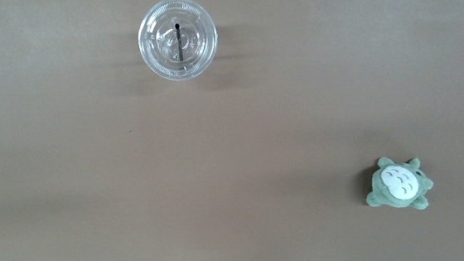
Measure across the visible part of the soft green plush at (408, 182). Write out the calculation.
Real size ~ 10.8 cm
Edge pixels: (372, 180), (433, 185)
Size in the image = sqrt((433 - 372)**2 + (185 - 180)**2) = 61 px
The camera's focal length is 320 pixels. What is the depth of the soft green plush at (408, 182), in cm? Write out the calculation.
Depth = focal length * real size / size in the image = 320 * 10.8 / 61 = 56.7 cm
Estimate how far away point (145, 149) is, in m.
0.586
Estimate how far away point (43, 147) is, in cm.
58.5
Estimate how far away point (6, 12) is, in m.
0.524
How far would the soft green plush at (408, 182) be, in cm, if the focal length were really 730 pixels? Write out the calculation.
Depth = focal length * real size / size in the image = 730 * 10.8 / 61 = 129.2 cm
